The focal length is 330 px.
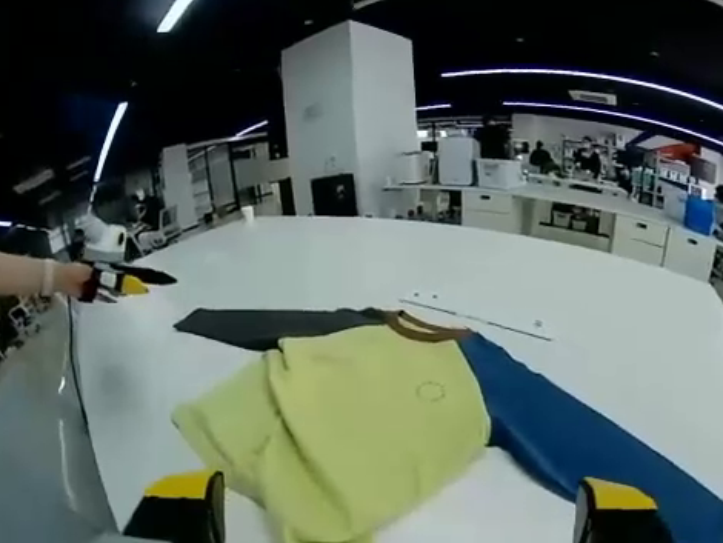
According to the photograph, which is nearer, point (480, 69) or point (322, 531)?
point (322, 531)

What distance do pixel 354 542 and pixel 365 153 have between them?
2843mm

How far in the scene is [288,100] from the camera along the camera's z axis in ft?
9.889

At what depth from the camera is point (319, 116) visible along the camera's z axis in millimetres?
2819

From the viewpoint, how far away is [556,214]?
395.4 cm

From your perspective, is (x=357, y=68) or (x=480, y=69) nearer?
(x=357, y=68)

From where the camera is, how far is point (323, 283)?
71.5cm

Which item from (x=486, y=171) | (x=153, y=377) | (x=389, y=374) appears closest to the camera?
(x=389, y=374)

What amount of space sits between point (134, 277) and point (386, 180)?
9.066ft

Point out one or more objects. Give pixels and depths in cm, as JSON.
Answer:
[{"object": "blue sleeve", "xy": [577, 451], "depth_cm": 22.6}, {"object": "dark sleeve", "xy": [263, 325], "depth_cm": 55.6}, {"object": "strip", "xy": [525, 333], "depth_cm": 44.4}]

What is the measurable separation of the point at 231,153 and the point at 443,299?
265.11 inches

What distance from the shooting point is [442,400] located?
12.90 inches

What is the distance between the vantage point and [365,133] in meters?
2.689

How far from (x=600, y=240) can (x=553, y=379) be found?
4206 mm

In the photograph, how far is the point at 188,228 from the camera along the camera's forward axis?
5.729 metres

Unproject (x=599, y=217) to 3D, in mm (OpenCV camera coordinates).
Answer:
(3195, -895, 3561)

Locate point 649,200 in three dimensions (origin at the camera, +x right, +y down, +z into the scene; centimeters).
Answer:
(441.8, -139.0, 353.4)

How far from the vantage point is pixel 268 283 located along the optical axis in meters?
0.757
